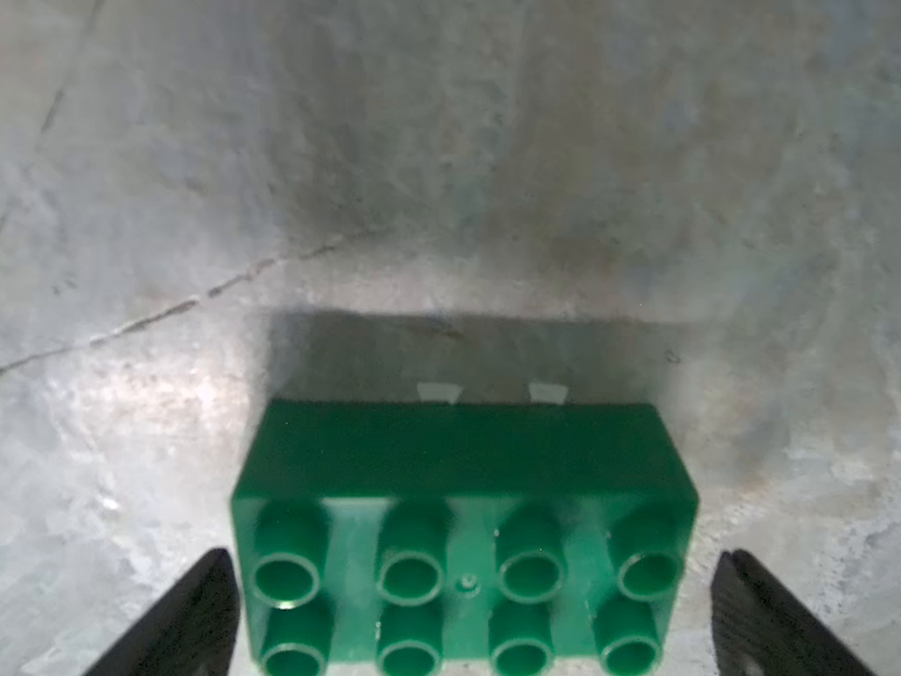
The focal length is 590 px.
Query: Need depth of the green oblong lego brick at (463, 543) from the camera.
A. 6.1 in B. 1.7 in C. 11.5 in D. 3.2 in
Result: D. 3.2 in
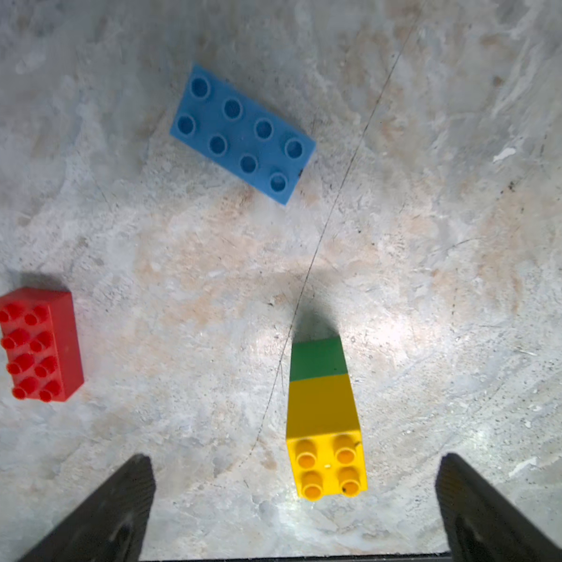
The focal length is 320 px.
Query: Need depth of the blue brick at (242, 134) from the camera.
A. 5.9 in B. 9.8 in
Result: A. 5.9 in
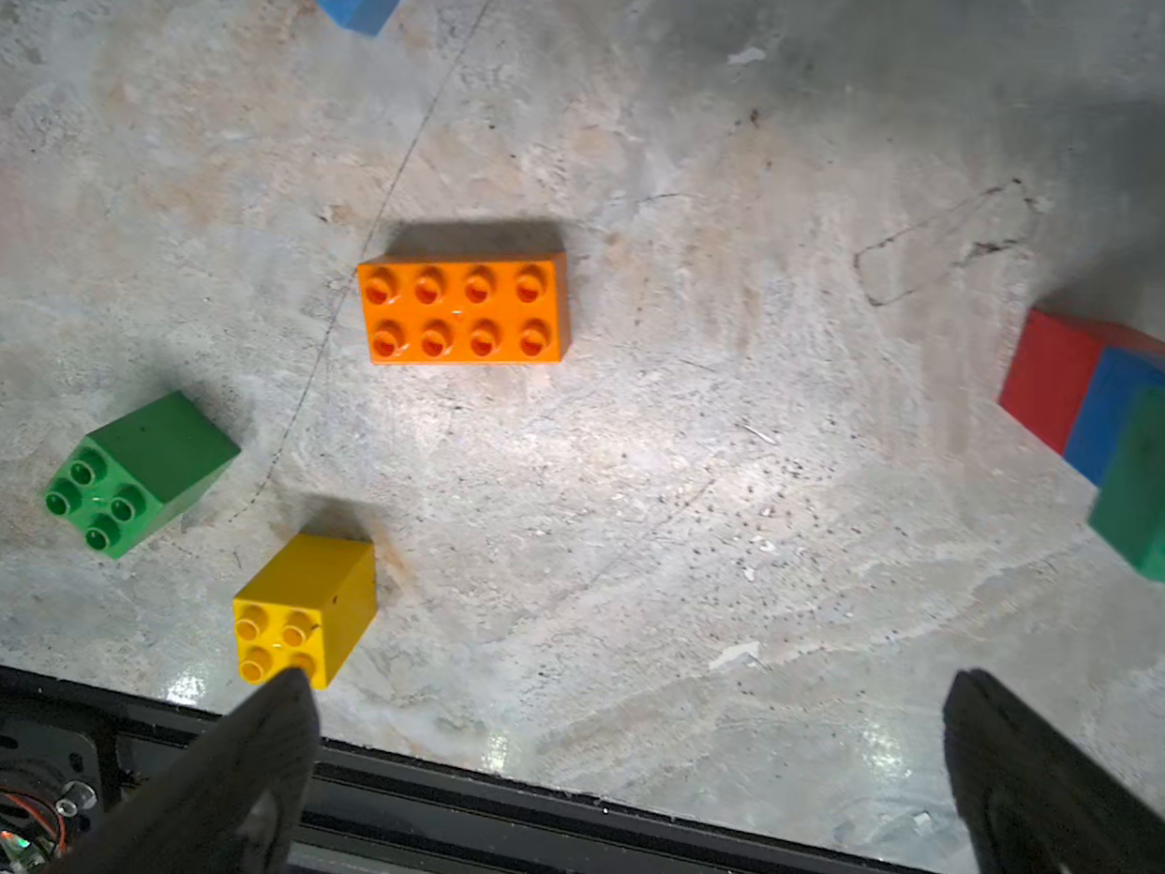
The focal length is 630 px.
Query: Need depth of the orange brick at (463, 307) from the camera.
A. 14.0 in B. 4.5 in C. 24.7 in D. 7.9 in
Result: D. 7.9 in
